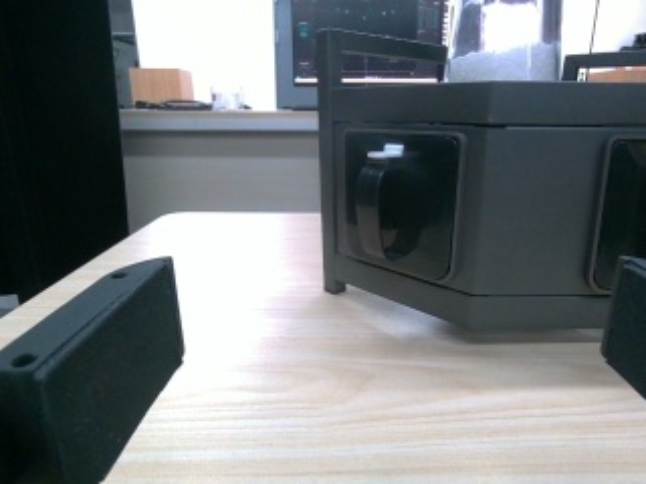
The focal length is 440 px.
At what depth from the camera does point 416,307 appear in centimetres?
29.5

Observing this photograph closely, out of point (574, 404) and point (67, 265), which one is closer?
point (574, 404)

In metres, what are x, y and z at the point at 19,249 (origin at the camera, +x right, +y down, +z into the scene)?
(-0.900, 0.021, 1.343)

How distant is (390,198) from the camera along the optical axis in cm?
27.3

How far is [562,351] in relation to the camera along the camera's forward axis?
27.1cm

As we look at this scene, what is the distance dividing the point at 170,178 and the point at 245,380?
1.577 m

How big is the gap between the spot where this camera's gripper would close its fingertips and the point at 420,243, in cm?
17.7

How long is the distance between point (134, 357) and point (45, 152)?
1.534 metres

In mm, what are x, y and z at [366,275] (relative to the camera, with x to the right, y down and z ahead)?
(33, 25, 329)

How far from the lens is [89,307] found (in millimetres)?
76

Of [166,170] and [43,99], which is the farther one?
[166,170]

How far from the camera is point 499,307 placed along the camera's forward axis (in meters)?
0.263

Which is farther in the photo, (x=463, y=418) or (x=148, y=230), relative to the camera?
(x=148, y=230)

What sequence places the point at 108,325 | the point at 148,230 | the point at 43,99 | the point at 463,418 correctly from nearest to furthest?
the point at 108,325
the point at 463,418
the point at 148,230
the point at 43,99

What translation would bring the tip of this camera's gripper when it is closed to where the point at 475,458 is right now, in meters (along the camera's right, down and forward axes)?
(0.049, 0.086, 0.071)

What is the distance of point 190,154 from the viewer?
65.54 inches

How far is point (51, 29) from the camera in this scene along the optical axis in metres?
1.277

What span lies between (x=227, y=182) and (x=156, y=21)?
9.973ft

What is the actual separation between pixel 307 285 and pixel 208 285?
0.282 ft

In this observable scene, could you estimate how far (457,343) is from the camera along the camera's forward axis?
285 millimetres

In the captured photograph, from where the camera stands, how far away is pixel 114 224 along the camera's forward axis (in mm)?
1423

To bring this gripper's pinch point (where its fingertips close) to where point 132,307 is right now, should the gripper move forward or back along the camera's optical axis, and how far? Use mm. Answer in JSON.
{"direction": "back", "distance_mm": 31}

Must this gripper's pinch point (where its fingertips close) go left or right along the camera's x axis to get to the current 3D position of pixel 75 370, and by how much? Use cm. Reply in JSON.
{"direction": "left", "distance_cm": 5.2}

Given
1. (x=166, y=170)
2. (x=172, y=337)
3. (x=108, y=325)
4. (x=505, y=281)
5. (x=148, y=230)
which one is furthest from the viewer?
(x=166, y=170)

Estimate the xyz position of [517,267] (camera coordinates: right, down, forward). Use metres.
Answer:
(0.117, 0.015, 0.258)

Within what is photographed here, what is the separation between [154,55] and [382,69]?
2.988m

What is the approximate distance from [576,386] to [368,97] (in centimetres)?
22.0
